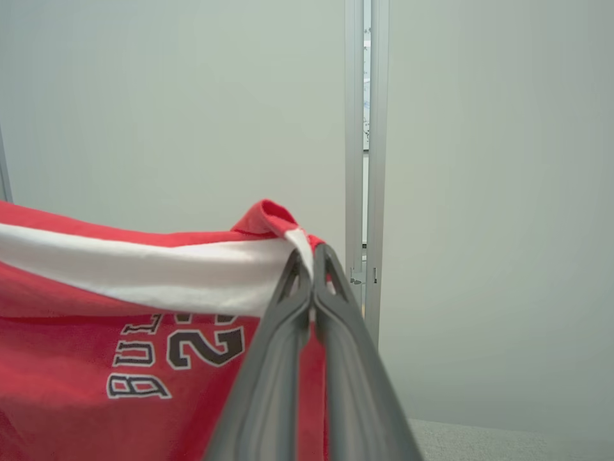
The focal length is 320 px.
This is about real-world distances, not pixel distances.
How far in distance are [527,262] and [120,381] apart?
532mm

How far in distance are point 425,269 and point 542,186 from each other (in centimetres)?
20.1

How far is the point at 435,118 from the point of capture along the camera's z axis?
459 mm

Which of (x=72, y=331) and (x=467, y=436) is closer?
(x=72, y=331)

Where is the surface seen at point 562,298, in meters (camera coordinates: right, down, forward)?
(0.386, 0.103, 0.476)

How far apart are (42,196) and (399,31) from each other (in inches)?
29.17

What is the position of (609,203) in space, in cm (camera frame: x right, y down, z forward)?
(42.0, -3.8, 43.3)

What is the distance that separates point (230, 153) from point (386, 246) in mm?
305

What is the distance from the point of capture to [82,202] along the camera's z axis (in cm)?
61.9

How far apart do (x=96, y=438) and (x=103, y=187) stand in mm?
573

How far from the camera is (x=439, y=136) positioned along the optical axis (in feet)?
1.522

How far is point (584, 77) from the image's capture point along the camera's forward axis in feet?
1.329

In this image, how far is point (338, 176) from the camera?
50.6cm

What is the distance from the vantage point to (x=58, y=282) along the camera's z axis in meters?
0.132

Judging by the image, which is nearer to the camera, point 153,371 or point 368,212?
point 153,371

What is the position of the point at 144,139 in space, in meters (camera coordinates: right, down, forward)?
(-0.292, -0.163, 0.561)

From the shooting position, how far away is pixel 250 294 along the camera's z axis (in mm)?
124

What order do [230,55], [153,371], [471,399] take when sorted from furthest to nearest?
[471,399] > [230,55] > [153,371]

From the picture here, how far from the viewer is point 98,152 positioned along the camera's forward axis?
0.586 m

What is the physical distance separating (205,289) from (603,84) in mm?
557

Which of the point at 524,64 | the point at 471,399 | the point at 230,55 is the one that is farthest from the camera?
the point at 471,399

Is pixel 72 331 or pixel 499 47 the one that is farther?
pixel 499 47

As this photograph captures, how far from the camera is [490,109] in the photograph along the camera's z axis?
439 millimetres
